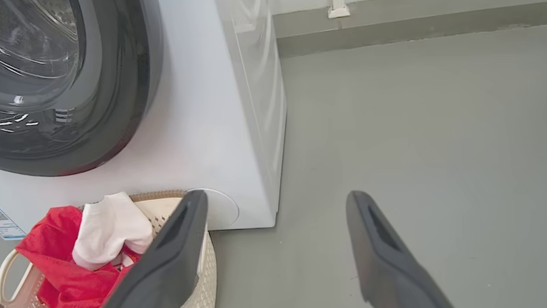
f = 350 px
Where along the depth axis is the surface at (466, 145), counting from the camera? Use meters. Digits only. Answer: 0.690
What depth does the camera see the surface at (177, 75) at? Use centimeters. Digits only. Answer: 41.8
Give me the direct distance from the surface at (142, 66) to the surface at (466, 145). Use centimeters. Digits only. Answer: 61.0
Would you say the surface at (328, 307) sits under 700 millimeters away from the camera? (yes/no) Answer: yes
